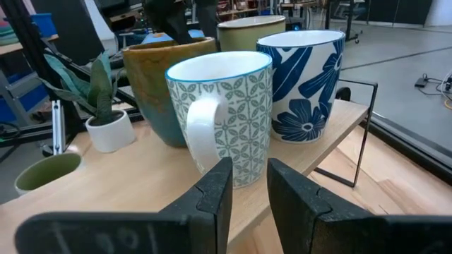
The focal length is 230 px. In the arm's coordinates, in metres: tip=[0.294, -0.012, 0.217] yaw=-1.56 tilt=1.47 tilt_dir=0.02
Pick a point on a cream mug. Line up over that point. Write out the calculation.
Cream mug: pixel (246, 32)
Going straight down, the gripper lands: below the picture
Error right in the picture ≈ 0.022 m
Error up in the picture ≈ 0.234 m
Picture right, in the arm's axes = (cos(yaw), sin(yaw)) = (cos(-1.56), sin(-1.56)) = (0.011, -1.000)
Picture up, in the arm's axes = (-sin(yaw), cos(yaw)) = (1.000, 0.011)
Move = error right × picture right + error up × picture up = 0.022 × (0.011, -1.000) + 0.234 × (1.000, 0.011) = (0.234, -0.019) m
New position = tip + move = (0.294, -0.012) + (0.234, -0.019) = (0.528, -0.031) m
Length of the move = √(0.234² + (-0.019)²) = 0.235 m
Lined up to begin with (within 0.02 m)? 0.235 ≥ 0.02, so no
